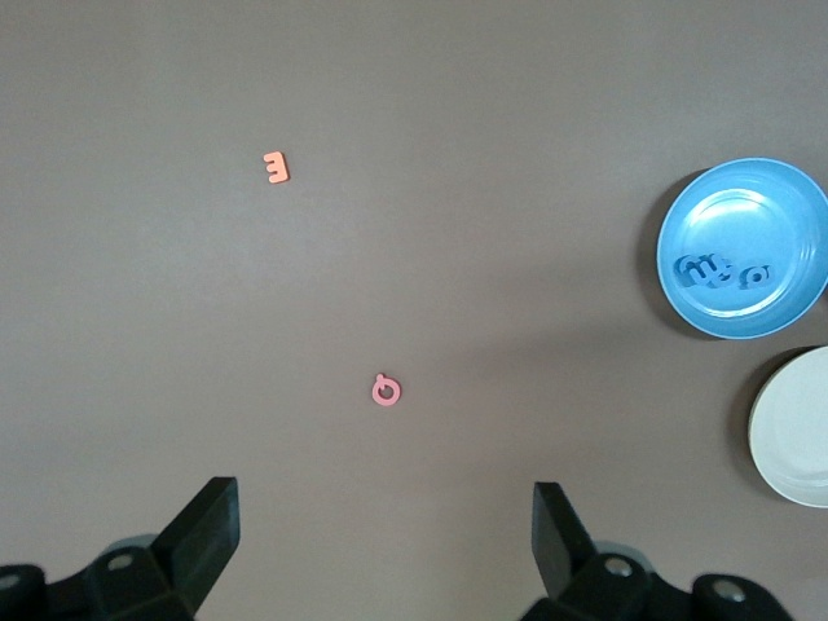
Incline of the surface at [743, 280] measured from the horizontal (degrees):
2
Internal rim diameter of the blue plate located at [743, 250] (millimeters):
190
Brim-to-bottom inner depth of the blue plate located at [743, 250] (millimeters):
19
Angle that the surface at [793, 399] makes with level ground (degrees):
5
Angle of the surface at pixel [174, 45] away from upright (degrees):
90
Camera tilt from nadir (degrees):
8
